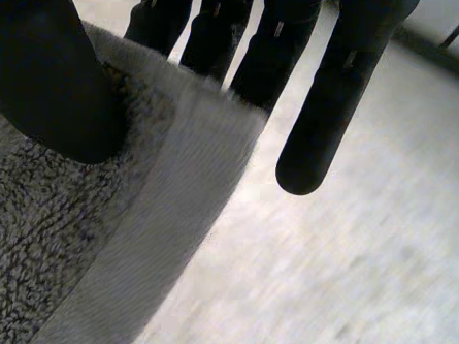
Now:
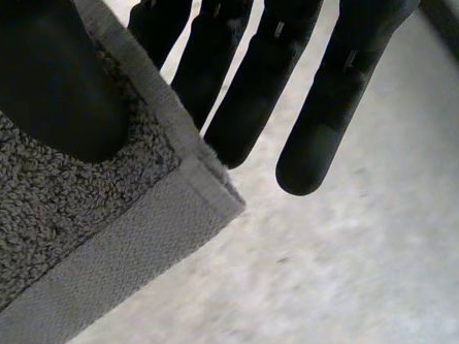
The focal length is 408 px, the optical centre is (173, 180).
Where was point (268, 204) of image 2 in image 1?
out of view
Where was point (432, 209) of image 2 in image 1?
out of view
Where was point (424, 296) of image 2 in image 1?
out of view
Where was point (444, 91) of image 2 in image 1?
out of view
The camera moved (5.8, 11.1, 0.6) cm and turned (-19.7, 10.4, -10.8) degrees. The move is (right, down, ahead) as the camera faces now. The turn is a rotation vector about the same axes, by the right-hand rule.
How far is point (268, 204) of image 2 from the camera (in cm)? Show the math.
In image 1: out of view, so can't triangulate
Depth by eye ≈ 65.2 cm
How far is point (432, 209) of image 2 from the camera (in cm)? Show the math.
In image 1: out of view, so can't triangulate
Depth by eye ≈ 84.3 cm
